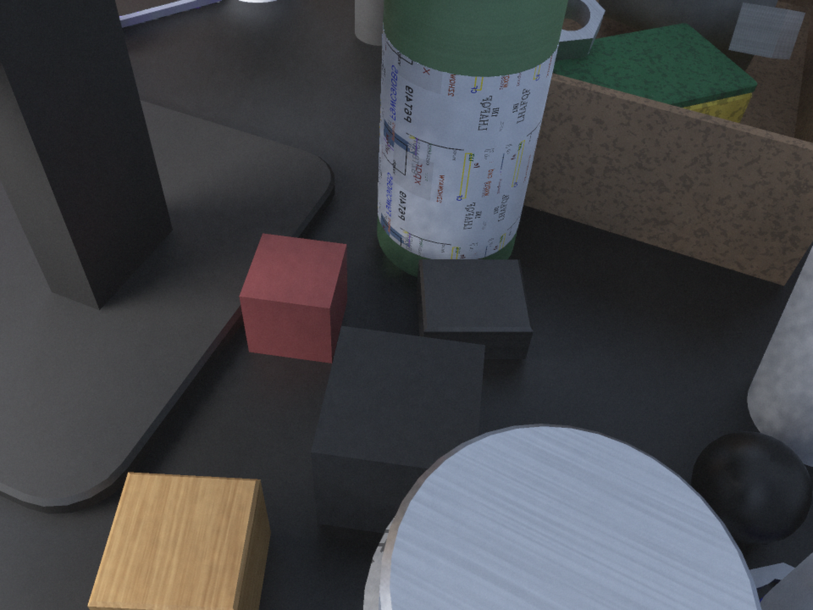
**Question:** The cube located at (389, 421) or the block located at (475, 304): which one is nearer the camera?
**Answer:** the cube

**Question:** Is pixel (108, 477) nearer to the point the photo was taken from than pixel (611, 216)?
**Answer:** yes

**Question:** Please report the distance between the lens and the ball located at (754, 486). I need it in centimeters. Round it. Don't use digits.
**Answer:** twenty-six centimetres

**Question:** Would you say pixel (86, 23) is behind pixel (642, 93), depth-wise, from the camera's view?
**Answer:** no

**Question:** From this vantage point, how far off is pixel (566, 420), in centimeters? Round it. Don't use digits.
**Answer:** thirty-one centimetres

**Question:** Can you tell how far pixel (654, 550) is from the camera, in centimeters? Round it. Don't use digits.
**Answer:** sixteen centimetres

